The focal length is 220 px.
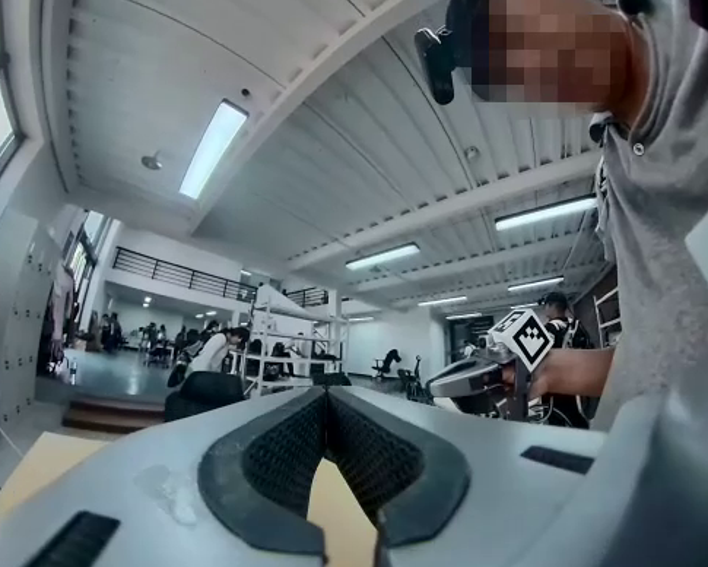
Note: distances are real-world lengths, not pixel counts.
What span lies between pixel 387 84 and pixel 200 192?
1.811 meters

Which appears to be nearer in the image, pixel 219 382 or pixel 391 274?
pixel 219 382

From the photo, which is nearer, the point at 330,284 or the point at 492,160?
the point at 492,160

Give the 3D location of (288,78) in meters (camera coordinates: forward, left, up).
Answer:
(1.121, 0.398, 1.401)

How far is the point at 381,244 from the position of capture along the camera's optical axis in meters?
3.482

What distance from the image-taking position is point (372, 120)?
150.3 centimetres

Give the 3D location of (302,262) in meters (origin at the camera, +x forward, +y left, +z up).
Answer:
(3.839, 0.905, 0.380)

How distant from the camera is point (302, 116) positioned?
1.430m

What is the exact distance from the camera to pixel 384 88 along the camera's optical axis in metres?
1.248

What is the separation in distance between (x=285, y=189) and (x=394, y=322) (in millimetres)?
3875

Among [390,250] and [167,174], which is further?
[390,250]

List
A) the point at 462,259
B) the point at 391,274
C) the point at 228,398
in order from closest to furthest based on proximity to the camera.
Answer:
the point at 228,398 → the point at 462,259 → the point at 391,274

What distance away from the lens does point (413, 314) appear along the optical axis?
4944mm

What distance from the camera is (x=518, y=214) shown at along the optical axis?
2.071m

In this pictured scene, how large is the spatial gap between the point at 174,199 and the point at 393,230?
2.875 m

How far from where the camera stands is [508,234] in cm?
305.5

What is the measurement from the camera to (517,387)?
275mm

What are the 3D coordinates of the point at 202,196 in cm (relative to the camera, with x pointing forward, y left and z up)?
(210.6, 175.1, 103.1)

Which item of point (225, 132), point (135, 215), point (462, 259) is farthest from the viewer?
point (462, 259)

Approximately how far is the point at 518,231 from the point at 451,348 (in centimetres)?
318.0

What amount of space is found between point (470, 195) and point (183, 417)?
3.022m

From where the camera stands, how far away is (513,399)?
272 mm

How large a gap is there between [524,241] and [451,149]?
2.493 metres
